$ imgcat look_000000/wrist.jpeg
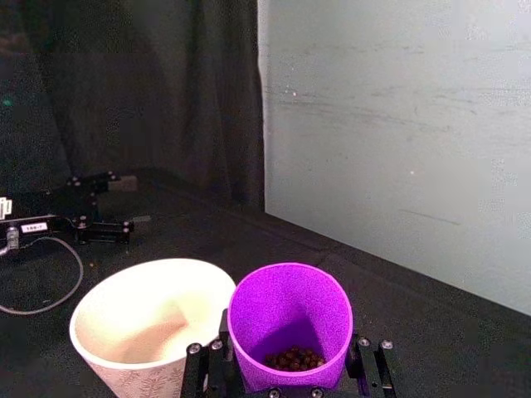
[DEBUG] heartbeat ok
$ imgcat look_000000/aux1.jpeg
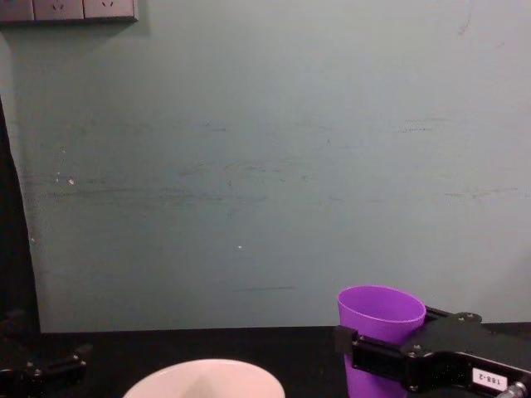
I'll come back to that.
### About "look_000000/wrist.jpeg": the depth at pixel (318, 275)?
156 millimetres

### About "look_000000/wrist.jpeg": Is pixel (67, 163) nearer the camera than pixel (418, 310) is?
No

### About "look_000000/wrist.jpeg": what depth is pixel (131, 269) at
319 millimetres

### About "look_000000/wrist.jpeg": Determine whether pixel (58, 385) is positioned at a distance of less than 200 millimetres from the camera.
No

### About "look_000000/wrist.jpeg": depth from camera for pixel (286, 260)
467 millimetres

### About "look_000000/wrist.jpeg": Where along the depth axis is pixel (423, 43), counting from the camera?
612 millimetres

